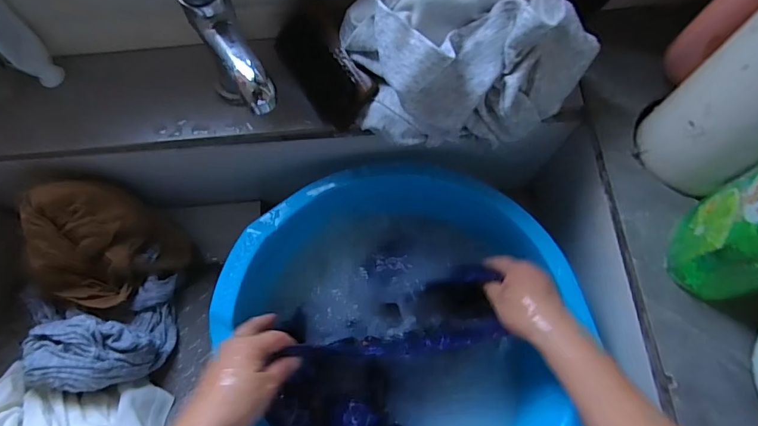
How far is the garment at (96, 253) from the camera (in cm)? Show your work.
Edge pixels: (23, 247), (195, 248)
Physical size ≈ 20.3 cm
Size in pixels = √((195 - 23)² + (248 - 247)²) = 172 px
Focal length ≈ 450 px
Depth = focal length × physical size / size in pixels = 450 × 20.3 / 172 = 53.1 cm
